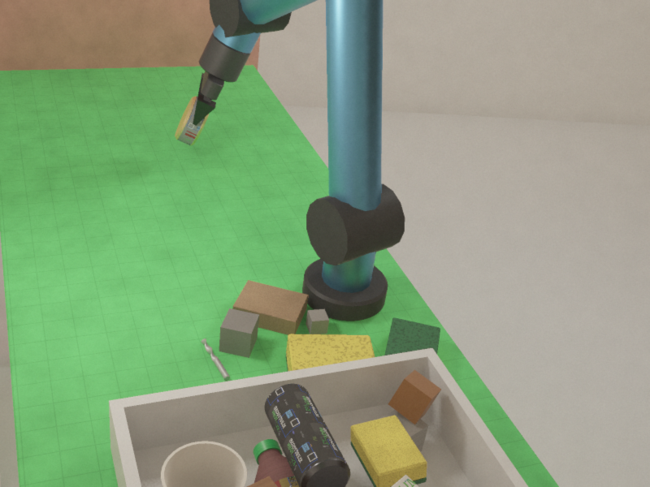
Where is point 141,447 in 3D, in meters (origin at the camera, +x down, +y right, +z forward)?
(0.233, -0.209, 0.930)

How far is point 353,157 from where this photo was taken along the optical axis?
1079mm

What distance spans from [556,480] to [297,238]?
46.12 inches

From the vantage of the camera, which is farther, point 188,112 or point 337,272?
point 188,112

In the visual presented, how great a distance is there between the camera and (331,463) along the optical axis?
0.803m

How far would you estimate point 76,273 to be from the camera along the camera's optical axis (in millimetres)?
1196

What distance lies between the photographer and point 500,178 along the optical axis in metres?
3.497

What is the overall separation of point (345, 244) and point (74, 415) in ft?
1.326

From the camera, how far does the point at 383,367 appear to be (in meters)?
0.998

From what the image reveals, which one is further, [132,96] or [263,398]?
[132,96]

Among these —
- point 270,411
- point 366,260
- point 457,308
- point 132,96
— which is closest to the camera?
point 270,411

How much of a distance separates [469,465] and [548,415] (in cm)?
145.4

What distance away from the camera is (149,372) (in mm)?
1041

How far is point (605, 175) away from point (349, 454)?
2.995 metres

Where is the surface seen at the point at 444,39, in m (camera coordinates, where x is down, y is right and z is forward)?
(-0.948, 0.552, 3.782)

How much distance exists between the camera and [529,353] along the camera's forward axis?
2524 millimetres

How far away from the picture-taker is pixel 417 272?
2824mm

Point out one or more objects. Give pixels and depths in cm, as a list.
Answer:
- cube (414, 397): 94.8 cm
